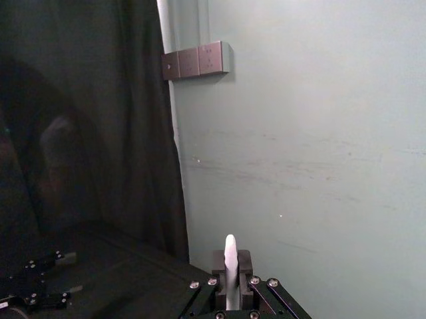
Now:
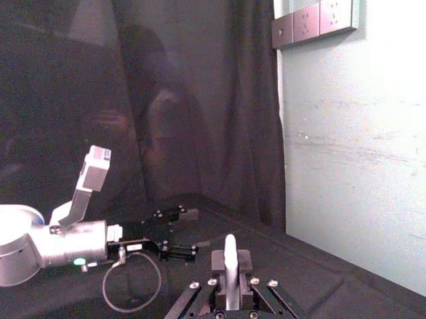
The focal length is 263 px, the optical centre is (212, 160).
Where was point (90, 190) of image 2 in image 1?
out of view
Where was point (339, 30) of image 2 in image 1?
[214, 72]
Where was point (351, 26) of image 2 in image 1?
[222, 70]
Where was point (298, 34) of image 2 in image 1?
[183, 70]
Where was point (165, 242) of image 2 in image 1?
[33, 295]
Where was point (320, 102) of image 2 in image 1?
[207, 131]
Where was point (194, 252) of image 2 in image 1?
[64, 300]
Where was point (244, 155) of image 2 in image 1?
[144, 179]
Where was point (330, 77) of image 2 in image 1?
[213, 110]
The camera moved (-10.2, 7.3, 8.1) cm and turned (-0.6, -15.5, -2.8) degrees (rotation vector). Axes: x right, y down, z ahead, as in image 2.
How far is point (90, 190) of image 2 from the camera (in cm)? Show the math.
Match in image 1: out of view, so can't triangulate
Depth: about 32.4 cm
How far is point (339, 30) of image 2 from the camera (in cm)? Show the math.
Match in image 1: (214, 72)
Lens distortion: small
With the camera's turn undone = (214, 72) rotated by (0.6, 15.5, 2.8) degrees = (292, 67)
Parallax in x = 292 - 339 = -47 px
Pixels from centre = 292 - 212 = 80 px
Depth = (focal length * move right - pixels from centre * move ahead) / parallax = (263 * (-10.2) - 80 * 8.1) / (-47) = (-2682.6 - 648) / (-47) = -3330.6 / (-47) = 70.9 cm
